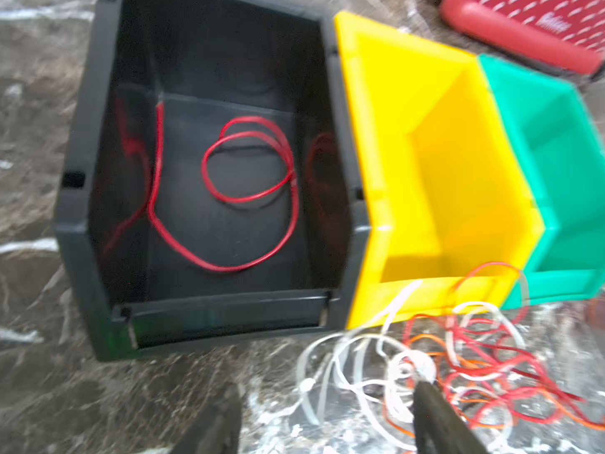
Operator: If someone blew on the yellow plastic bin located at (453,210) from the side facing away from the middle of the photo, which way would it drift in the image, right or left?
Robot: left
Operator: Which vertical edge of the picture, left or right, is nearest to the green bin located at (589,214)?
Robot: right
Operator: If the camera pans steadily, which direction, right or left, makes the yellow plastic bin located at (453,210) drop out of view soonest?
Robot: left
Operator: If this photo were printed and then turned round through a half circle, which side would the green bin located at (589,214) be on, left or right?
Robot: left
